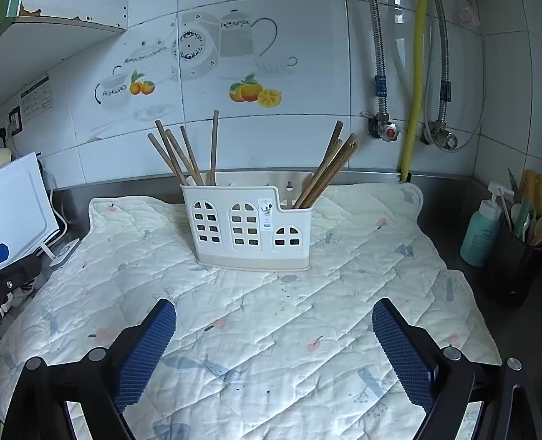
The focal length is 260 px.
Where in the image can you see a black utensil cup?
(519,256)

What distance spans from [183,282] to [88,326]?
0.578 ft

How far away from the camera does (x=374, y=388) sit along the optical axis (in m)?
0.211

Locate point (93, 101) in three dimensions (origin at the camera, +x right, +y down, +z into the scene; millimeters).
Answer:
(-422, -287, 458)

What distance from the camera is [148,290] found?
0.366 m

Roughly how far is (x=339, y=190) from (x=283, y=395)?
38.0cm

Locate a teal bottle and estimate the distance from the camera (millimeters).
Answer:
(482,230), 349 millimeters

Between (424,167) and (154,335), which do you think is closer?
(154,335)

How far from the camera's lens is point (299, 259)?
0.397 meters

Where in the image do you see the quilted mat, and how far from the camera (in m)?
[273, 364], 0.254 m

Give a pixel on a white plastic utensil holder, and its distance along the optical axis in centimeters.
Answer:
(248, 230), 37.8 centimeters

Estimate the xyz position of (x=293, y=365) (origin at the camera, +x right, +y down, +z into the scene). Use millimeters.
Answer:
(25, 160, 252)

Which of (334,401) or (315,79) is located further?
(315,79)

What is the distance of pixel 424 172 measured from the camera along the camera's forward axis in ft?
1.583

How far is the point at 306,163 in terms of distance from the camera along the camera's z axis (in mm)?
510

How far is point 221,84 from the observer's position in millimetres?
444

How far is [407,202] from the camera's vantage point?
0.484 m

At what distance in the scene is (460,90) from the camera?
388mm

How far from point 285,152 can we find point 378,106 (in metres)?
0.212

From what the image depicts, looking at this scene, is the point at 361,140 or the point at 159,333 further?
the point at 361,140

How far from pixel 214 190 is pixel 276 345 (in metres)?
0.222
